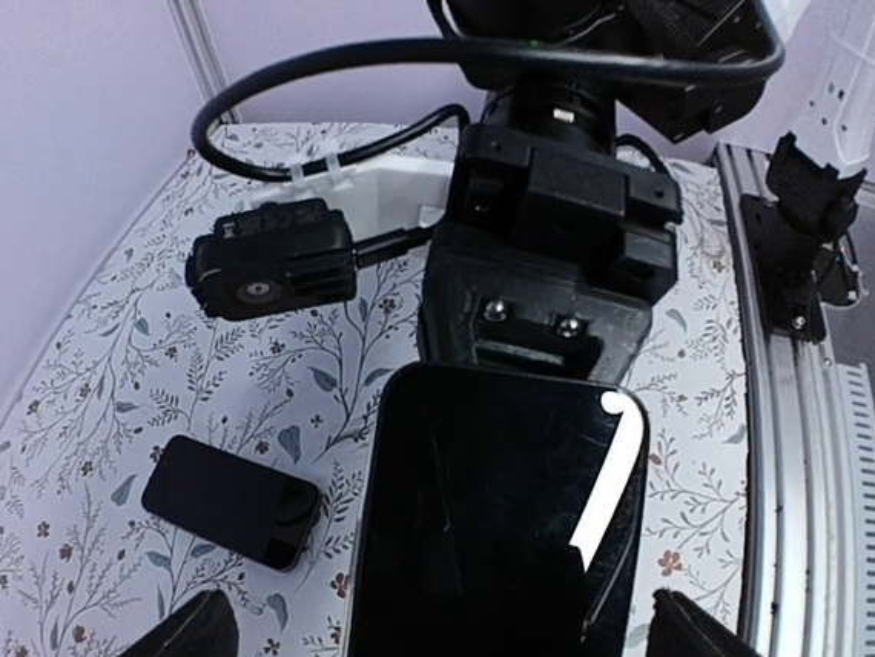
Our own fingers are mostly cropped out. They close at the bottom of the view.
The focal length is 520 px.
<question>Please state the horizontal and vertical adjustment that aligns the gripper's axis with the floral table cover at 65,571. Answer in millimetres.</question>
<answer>left 317 mm / down 221 mm</answer>
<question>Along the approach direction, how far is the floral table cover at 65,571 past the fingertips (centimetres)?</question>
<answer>16.9 cm</answer>
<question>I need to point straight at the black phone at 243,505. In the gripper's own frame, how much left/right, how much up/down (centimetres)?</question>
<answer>left 14.6 cm / down 16.6 cm</answer>
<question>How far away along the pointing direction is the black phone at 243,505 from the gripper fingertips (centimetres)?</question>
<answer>21.8 cm</answer>
